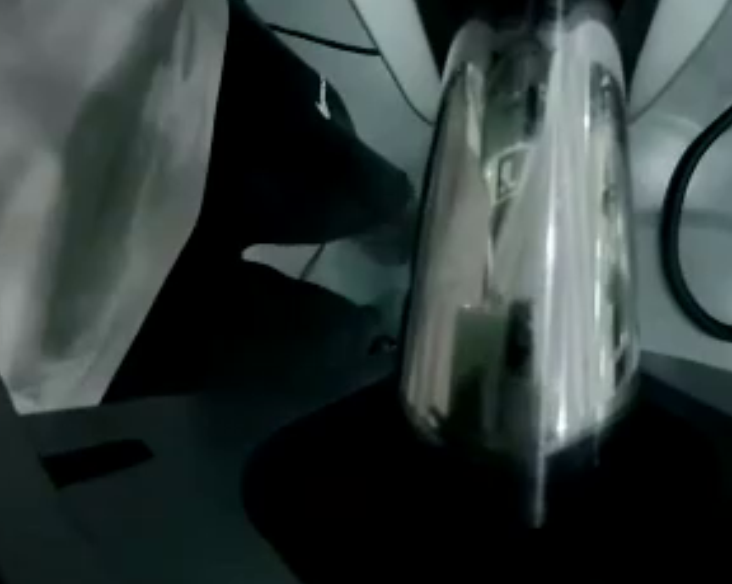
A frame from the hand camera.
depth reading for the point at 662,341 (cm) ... 72.5
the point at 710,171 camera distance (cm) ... 63.6
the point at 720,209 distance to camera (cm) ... 63.5
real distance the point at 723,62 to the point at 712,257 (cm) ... 55.8
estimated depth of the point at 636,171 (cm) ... 72.3
